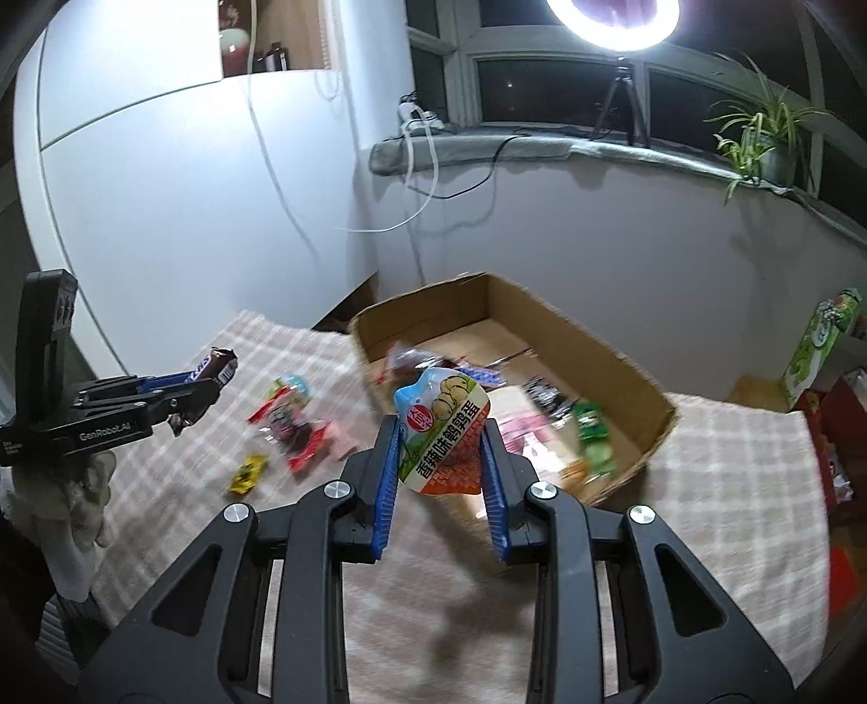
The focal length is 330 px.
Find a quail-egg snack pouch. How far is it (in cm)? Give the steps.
Position in the image: (444, 409)
Opposite edges: (400, 431), (481, 431)
Span in the image = 481 - 400 = 81 px
Real span ≈ 2.7 cm
Distance = focal length × real span / span in the image = 330 × 2.7 / 81 = 11.0 cm
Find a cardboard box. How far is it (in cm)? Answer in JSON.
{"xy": [483, 319], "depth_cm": 39.3}
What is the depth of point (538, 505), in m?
0.070
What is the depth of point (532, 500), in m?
0.072
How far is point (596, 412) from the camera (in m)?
0.253
